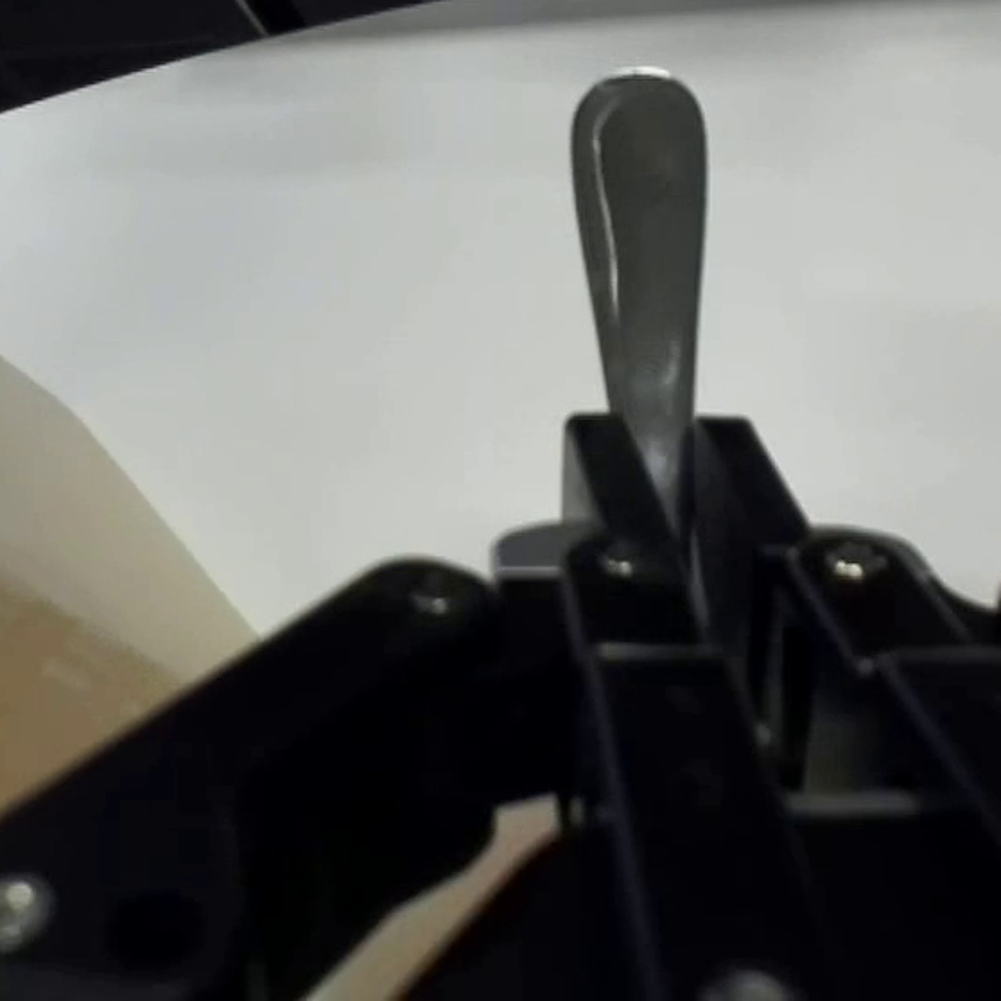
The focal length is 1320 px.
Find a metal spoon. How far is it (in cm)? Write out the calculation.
Pixel: (643, 146)
Endpoints: (592, 300), (698, 300)
Size in pixels = 698 − 592 = 106 px
Actual size ≈ 1.4 cm
Distance = focal length × actual size ÷ size in pixels = 1320 × 1.4 ÷ 106 = 17.4 cm
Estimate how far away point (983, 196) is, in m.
0.25
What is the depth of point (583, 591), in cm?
12.4
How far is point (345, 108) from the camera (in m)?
0.34
